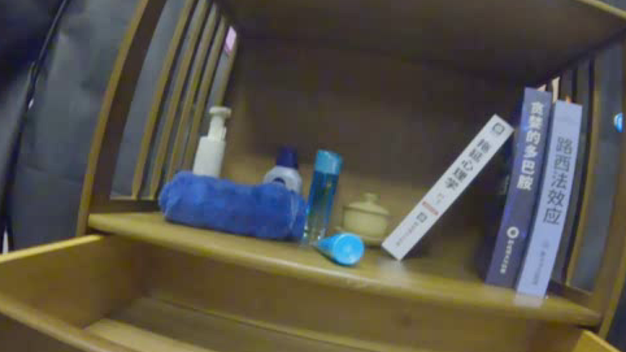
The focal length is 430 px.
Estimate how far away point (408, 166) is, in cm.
70.9
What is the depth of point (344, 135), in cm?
71.1
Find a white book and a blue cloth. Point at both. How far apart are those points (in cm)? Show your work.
White book: pixel (482, 148), depth: about 51.6 cm
Blue cloth: pixel (211, 203), depth: about 45.1 cm
Offset in the image plane: about 33.7 cm
Depth offset = 51.6 - 45.1 = 6.5 cm
Distance = sqrt(offset in the image plane^2 + depth offset^2) = sqrt(33.7^2 + 6.5^2) = 34.3 cm
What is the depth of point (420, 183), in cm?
70.9
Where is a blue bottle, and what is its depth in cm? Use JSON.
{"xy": [326, 164], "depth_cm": 61.9}
